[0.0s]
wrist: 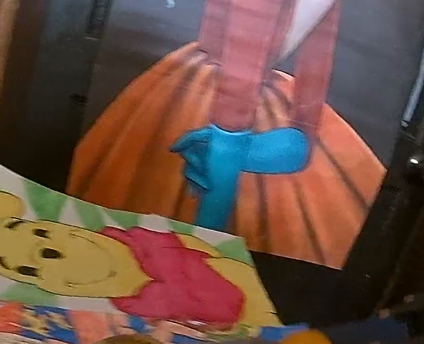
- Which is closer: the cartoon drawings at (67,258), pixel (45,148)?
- The cartoon drawings at (67,258)
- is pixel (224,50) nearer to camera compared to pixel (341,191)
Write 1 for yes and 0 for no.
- 1
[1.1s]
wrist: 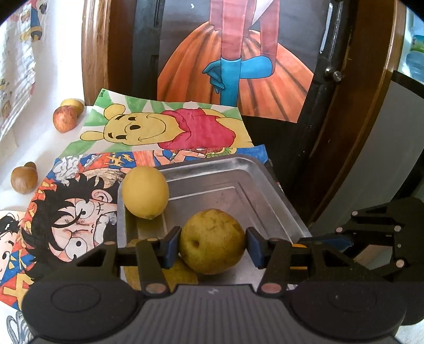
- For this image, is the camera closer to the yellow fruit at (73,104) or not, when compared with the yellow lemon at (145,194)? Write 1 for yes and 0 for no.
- 0
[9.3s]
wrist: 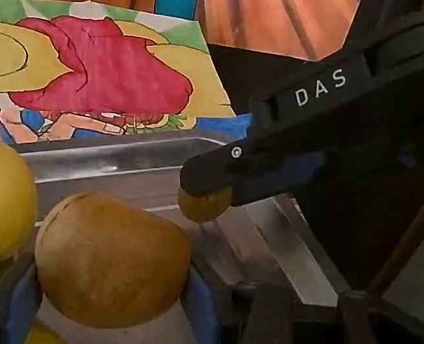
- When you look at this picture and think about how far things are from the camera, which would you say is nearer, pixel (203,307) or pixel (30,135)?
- Pixel (203,307)
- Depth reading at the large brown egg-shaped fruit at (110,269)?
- Roughly 120 millimeters
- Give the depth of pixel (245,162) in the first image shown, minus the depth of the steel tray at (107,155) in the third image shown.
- 526 millimeters
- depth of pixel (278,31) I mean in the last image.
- Roughly 790 millimeters
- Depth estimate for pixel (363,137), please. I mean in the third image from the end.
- Roughly 843 millimeters
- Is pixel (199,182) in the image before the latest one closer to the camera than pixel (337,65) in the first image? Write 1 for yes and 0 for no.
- 1
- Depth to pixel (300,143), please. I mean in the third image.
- Roughly 169 millimeters
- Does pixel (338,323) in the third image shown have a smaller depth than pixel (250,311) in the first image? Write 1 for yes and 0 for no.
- 1
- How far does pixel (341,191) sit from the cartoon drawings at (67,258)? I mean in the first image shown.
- Roughly 599 millimeters
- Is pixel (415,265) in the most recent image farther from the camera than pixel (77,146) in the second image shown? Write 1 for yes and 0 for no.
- 1
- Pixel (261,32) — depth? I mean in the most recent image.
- Roughly 783 millimeters
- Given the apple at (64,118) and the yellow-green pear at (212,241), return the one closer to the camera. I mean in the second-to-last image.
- The yellow-green pear
